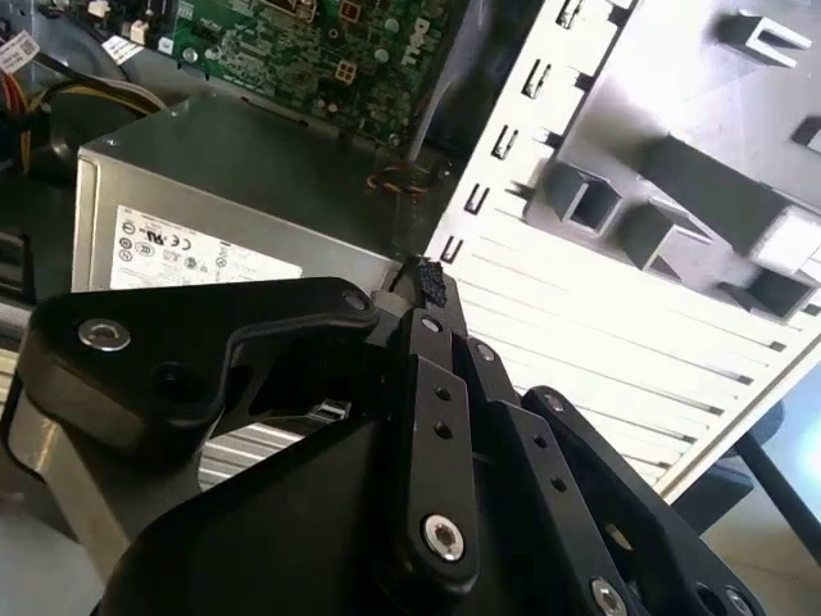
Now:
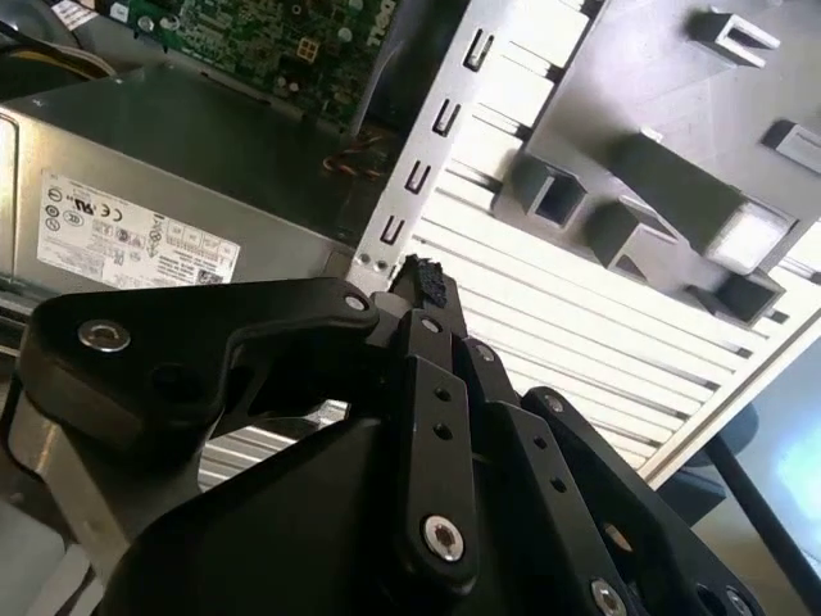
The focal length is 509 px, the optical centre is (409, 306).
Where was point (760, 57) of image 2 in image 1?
[790, 57]
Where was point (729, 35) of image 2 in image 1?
[759, 37]
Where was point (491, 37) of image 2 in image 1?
[549, 66]
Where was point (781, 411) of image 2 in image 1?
[808, 400]
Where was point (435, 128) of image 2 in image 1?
[494, 153]
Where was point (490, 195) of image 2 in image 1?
[523, 203]
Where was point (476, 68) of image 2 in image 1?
[533, 95]
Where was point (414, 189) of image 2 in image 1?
[474, 210]
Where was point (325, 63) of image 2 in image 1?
[362, 84]
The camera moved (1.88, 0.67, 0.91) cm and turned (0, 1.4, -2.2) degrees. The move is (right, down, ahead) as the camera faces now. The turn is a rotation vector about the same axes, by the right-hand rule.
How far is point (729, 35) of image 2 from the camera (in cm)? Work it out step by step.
Same point in image 1: (759, 37)
Lens distortion: small
Without the rotation = (759, 37) rotated by (0, -1.4, 2.2) degrees = (751, 55)
Shift in x = 751 - 729 = 22 px
Pixels from centre = 751 - 409 = 342 px
Depth = (focal length * move right - pixels from centre * move ahead) / shift = (509 * 1.88 - 342 * 0.91) / 22 = (956.92 - 311.22) / 22 = 645.7 / 22 = 29.4 cm
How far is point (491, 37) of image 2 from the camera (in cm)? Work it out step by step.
Same point in image 1: (549, 66)
Lens distortion: small
Without the rotation = (549, 66) rotated by (0, -1.4, 2.2) degrees = (545, 73)
Shift in x = 545 - 491 = 54 px
Pixels from centre = 545 - 409 = 136 px
Depth = (focal length * move right - pixels from centre * move ahead) / shift = (509 * 1.88 - 136 * 0.91) / 54 = (956.92 - 123.76) / 54 = 833.16 / 54 = 15.4 cm
